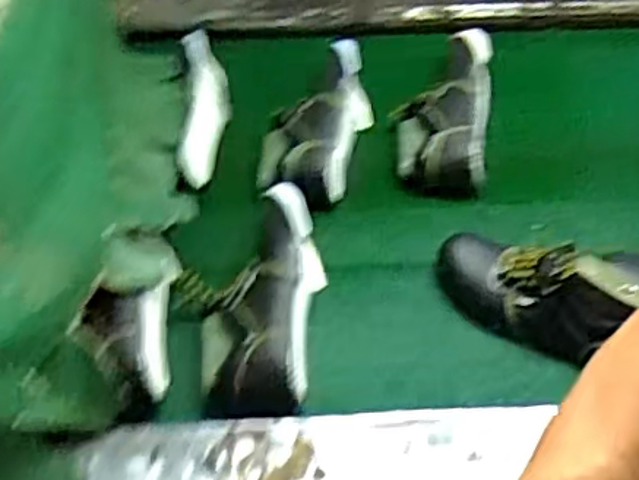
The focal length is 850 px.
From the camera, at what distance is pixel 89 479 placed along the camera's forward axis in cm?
86.5

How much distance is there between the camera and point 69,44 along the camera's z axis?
107.5 centimetres

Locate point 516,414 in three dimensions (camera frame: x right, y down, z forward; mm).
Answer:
(210, 186, 893)

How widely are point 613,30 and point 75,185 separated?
3.007ft

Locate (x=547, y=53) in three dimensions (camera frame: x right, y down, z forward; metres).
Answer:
(0.368, -0.301, 1.343)

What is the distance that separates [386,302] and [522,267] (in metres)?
0.19

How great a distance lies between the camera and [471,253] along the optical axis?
1.05 m

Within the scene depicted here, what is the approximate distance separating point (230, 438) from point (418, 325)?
0.950ft

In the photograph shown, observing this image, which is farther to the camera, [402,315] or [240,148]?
[240,148]

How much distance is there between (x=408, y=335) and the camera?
3.451 feet

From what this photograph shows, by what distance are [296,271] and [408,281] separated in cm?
17.3

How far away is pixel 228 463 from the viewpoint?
0.89m

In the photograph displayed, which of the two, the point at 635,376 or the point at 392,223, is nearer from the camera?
the point at 635,376

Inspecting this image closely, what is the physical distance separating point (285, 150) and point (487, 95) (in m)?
0.30

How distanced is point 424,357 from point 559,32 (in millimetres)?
645

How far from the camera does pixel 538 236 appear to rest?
119.1 cm

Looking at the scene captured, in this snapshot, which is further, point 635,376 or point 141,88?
point 141,88

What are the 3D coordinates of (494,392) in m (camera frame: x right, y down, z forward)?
(0.205, 0.179, 0.982)

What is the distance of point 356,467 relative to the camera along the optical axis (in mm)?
866

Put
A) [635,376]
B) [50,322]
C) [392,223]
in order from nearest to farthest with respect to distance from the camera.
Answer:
[635,376]
[50,322]
[392,223]

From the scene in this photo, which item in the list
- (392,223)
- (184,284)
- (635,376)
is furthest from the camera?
(392,223)

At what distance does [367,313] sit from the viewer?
108.2cm

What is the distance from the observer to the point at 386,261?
1.13m
